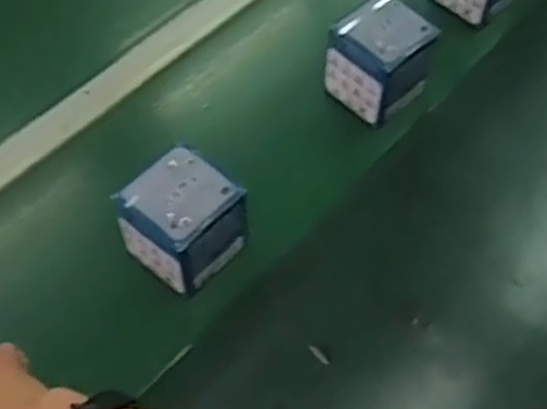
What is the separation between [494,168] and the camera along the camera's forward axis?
0.851 metres

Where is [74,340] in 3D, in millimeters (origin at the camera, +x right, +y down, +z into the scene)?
(-185, 127, 765)

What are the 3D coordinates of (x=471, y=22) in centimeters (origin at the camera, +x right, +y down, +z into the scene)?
(23.8, -21.9, 95.9)

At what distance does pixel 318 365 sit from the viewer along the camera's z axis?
0.709 meters

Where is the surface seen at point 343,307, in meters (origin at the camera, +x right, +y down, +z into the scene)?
(0.064, 0.094, 0.729)

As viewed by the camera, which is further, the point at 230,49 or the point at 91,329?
the point at 230,49

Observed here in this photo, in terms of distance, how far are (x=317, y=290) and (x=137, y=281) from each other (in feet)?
0.571

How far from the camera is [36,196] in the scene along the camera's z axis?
82.0 centimetres

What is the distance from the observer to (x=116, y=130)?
861 mm

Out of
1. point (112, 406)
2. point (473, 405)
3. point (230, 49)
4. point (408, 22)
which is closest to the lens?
point (112, 406)

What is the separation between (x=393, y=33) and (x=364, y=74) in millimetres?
51

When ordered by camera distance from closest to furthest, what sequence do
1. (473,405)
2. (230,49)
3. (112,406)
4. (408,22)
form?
(112,406)
(473,405)
(408,22)
(230,49)

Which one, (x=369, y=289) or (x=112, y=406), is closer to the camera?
(x=112, y=406)

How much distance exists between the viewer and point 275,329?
732 millimetres

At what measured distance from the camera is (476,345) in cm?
72.8

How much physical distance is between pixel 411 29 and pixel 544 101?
201 mm

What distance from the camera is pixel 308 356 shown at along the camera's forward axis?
2.339 feet

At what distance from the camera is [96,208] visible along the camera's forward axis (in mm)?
811

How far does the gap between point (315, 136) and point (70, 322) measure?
316 millimetres

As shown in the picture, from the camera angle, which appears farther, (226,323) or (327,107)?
(327,107)

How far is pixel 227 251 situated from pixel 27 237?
199 mm

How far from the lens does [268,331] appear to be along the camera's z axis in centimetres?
73.3

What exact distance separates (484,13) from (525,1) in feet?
0.378
